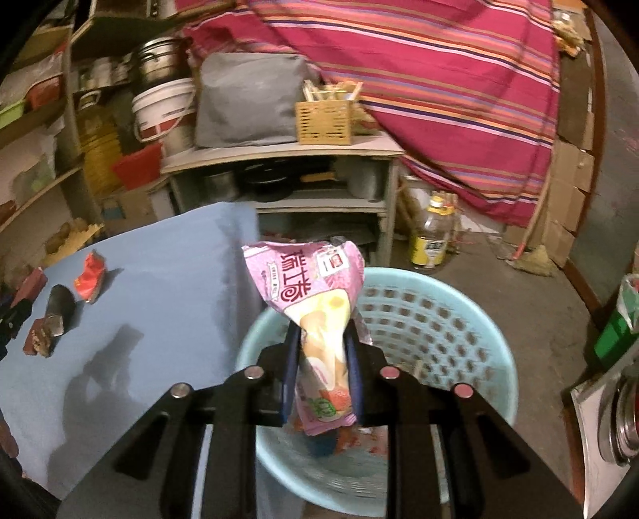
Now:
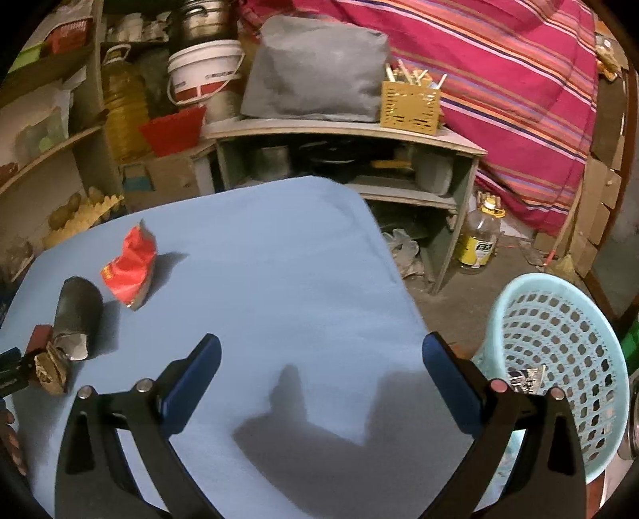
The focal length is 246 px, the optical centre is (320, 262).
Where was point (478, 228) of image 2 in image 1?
[426, 227]
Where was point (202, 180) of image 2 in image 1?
[159, 208]
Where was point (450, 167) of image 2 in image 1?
[374, 172]
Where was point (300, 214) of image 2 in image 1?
[194, 236]
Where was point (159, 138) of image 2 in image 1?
[126, 175]
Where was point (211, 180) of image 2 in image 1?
[170, 206]
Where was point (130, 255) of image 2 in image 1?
[87, 270]
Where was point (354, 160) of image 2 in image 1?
[285, 177]
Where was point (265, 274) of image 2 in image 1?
[156, 280]
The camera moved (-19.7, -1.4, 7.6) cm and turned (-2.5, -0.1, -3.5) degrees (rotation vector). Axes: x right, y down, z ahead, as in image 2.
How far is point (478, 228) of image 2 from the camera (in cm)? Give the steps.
In image 1: (426, 227)
Lens distortion: too large to triangulate
Depth ≈ 83.0 cm
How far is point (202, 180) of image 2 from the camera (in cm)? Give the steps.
In image 1: (159, 208)
Lens distortion: too large to triangulate
Depth ≈ 59.0 cm
